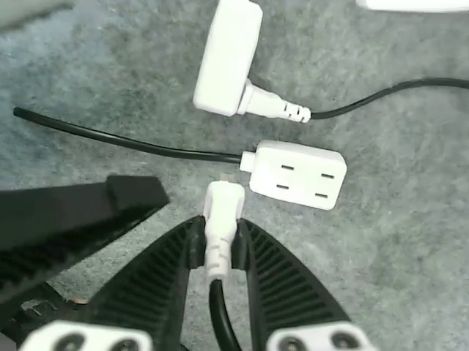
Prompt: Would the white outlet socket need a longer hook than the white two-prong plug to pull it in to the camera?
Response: yes

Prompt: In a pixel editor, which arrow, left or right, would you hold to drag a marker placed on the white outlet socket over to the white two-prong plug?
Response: left

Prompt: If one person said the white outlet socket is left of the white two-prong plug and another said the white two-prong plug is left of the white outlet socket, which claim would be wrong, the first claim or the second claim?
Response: the first claim

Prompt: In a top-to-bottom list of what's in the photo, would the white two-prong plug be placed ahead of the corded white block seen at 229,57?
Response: no

